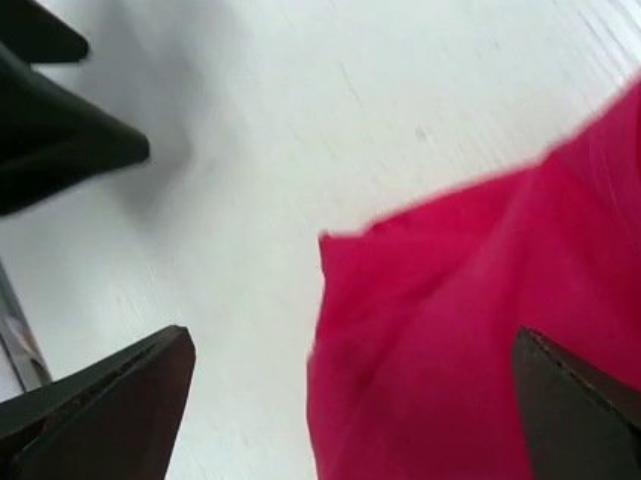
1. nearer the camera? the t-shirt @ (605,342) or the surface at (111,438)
Should be the surface at (111,438).
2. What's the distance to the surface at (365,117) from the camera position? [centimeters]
Close to 26.3 cm.
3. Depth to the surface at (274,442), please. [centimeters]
Close to 29.8 cm.
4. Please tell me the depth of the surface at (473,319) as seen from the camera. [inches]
It's roughly 7.5 in from the lens.
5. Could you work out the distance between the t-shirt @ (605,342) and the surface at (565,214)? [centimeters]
Roughly 4.0 cm in a straight line.
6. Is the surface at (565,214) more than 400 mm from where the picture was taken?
no
